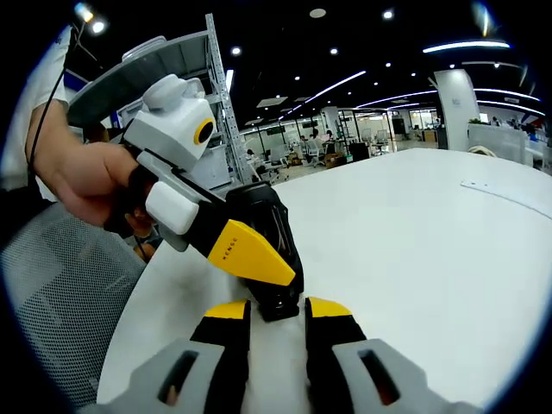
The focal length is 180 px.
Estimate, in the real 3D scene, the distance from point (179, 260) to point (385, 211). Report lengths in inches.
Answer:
~12.1 inches
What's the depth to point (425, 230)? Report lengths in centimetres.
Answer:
It's 15.2 centimetres away.
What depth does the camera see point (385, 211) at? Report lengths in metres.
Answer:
Around 0.221 metres.
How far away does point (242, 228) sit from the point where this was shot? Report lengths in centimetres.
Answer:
Roughly 9.5 centimetres from the viewpoint.
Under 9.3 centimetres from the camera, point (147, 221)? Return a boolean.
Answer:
false
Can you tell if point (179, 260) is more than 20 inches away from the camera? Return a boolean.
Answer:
false
